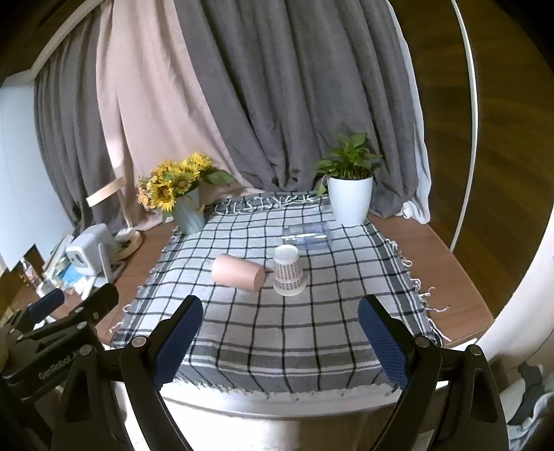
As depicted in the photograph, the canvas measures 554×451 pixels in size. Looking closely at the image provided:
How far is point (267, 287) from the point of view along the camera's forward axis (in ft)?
1.544

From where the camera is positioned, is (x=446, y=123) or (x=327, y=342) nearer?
(x=327, y=342)

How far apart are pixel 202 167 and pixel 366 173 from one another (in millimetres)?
508

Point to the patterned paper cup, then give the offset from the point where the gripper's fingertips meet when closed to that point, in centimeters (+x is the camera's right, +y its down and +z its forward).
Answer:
(288,274), offset (1.7, 3.5, 28.5)

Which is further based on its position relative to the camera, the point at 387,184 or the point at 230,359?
the point at 387,184

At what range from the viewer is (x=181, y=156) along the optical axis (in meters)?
0.706

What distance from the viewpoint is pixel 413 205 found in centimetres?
59.9

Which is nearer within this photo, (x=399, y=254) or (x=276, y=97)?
(x=399, y=254)

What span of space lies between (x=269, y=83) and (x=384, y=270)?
25.70 inches

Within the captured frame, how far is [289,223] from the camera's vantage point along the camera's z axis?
68.8 cm

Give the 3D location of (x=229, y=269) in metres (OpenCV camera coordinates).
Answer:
(-0.108, 0.067, 0.451)

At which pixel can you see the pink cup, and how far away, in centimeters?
(238, 271), 44.6 centimeters

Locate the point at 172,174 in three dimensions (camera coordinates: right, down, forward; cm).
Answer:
(-32.5, -19.4, 57.2)

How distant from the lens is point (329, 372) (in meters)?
0.293

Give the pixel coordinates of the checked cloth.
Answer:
(263,340)

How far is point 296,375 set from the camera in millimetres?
299

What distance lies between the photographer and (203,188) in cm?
75.7

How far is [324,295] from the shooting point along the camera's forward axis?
425 mm

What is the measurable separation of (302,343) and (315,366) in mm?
50

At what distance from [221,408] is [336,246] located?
509mm
